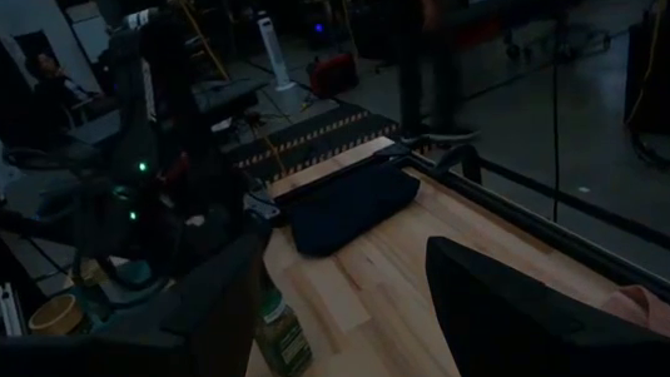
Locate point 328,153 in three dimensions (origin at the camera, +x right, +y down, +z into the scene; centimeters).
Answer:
(-5.4, -26.5, 308.0)

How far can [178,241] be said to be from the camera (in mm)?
441

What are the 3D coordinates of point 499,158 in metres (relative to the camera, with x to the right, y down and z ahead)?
(0.973, -0.180, 2.478)

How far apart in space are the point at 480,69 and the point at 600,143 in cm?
177.7

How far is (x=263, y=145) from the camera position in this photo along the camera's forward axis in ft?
11.538

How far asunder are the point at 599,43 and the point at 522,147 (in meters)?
1.808

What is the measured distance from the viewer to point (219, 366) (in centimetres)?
7.1

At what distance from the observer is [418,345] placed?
472 mm

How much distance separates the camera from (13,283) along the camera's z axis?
627mm

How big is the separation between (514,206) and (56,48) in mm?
5234

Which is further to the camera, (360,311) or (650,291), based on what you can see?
(360,311)

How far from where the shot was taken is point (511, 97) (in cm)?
319.4

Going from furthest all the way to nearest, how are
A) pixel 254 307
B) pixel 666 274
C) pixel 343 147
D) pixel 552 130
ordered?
pixel 343 147
pixel 552 130
pixel 666 274
pixel 254 307

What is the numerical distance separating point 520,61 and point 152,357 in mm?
4314

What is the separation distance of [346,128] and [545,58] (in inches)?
75.27

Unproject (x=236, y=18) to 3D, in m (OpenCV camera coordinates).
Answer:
(-1.221, -2.092, 4.889)

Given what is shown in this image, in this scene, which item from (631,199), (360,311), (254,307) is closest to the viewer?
(254,307)

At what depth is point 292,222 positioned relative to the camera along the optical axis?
2.402ft

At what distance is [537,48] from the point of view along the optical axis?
150.80 inches

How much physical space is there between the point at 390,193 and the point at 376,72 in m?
4.257

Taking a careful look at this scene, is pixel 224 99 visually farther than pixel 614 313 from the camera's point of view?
Yes

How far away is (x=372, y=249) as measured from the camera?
64.2 cm
